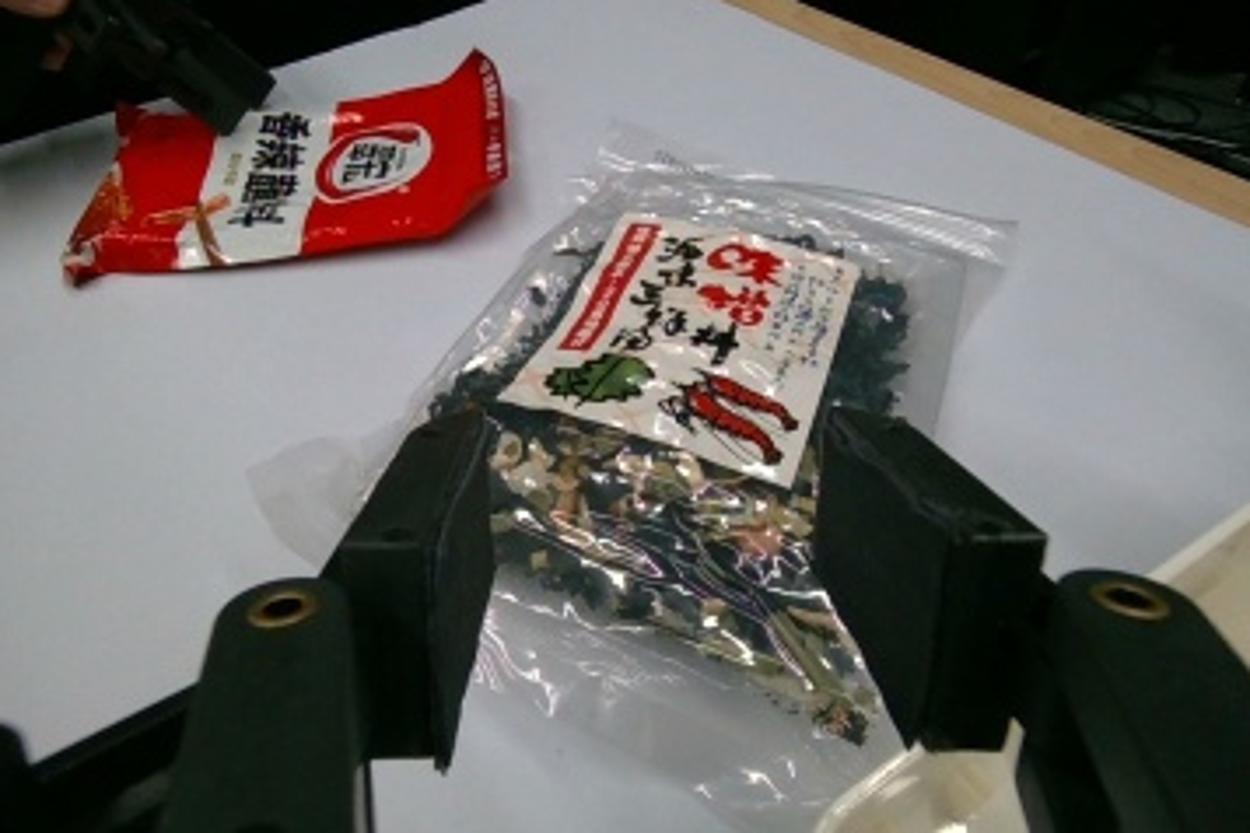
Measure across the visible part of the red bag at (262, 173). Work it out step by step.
Real size ≈ 20.4 cm
Edge pixels: (93, 200), (502, 137)
Apparent size = √((502 - 93)² + (200 - 137)²) = 414 px
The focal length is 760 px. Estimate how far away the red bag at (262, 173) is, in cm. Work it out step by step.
Depth = focal length × real size / apparent size = 760 × 20.4 / 414 = 37.4 cm
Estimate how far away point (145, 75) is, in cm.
37.8
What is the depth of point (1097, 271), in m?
0.317
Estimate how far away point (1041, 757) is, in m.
0.066
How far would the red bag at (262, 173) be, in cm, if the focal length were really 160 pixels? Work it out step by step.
Depth = focal length × real size / apparent size = 160 × 20.4 / 414 = 7.9 cm
